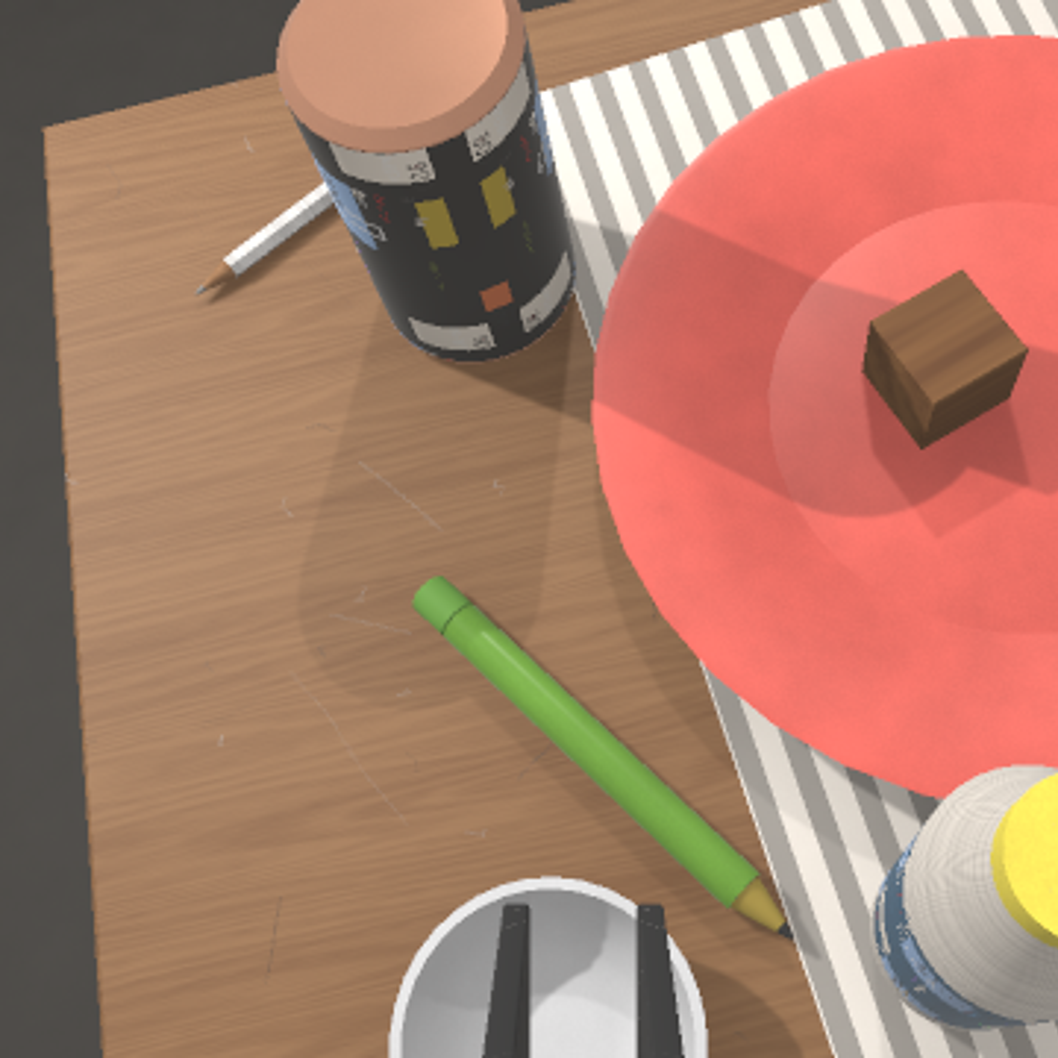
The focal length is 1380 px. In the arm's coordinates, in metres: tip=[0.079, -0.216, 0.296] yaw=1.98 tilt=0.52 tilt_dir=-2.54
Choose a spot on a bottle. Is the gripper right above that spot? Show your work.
Bottle: at (1024, 889)
Going straight down, the gripper lands at: (672, 1024)
Gap right in the image: about 0.068 m
Gap up in the image: about 0.018 m
Image right, in the arm's axes = (cos(yaw), sin(yaw)) = (cos(1.98), sin(1.98)) = (-0.398, 0.917)
Image up, in the arm's axes = (-sin(yaw), cos(yaw)) = (-0.917, -0.398)
Move = gap right * image right + gap up * image up = 0.068 * (-0.398, 0.917) + 0.018 * (-0.917, -0.398) = (-0.044, 0.055) m
New position = tip + move = (0.079, -0.216) + (-0.044, 0.055) = (0.035, -0.161) m
Distance to move = sqrt((-0.044)^2 + 0.055^2) = 0.070 m
Lined up (within 0.02 m)? 0.070 >= 0.02, so no
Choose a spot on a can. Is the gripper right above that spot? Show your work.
Can: at (436, 166)
Going straight down, the gripper lands at: (672, 1024)
Gap right in the image: about -0.051 m
Gap up in the image: about 0.206 m
Image right, in the arm's axes = (cos(yaw), sin(yaw)) = (cos(1.98), sin(1.98)) = (-0.398, 0.917)
Image up, in the arm's axes = (-sin(yaw), cos(yaw)) = (-0.917, -0.398)
Move = gap right * image right + gap up * image up = -0.051 * (-0.398, 0.917) + 0.206 * (-0.917, -0.398) = (-0.169, -0.129) m
New position = tip + move = (0.079, -0.216) + (-0.169, -0.129) = (-0.090, -0.345) m
Distance to move = sqrt((-0.169)^2 + (-0.129)^2) = 0.213 m
Lined up (within 0.02 m)? 0.213 >= 0.02, so no
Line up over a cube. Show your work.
Cube: at (941, 360)
Going straight down, the gripper lands at: (672, 1024)
Gap right in the image: about 0.084 m
Gap up in the image: about 0.181 m
Image right, in the arm's axes = (cos(yaw), sin(yaw)) = (cos(1.98), sin(1.98)) = (-0.398, 0.917)
Image up, in the arm's axes = (-sin(yaw), cos(yaw)) = (-0.917, -0.398)
Move = gap right * image right + gap up * image up = 0.084 * (-0.398, 0.917) + 0.181 * (-0.917, -0.398) = (-0.199, 0.005) m
New position = tip + move = (0.079, -0.216) + (-0.199, 0.005) = (-0.120, -0.211) m
Distance to move = sqrt((-0.199)^2 + 0.005^2) = 0.199 m
Lined up to begin with (within 0.02 m)? 0.199 >= 0.02, so no
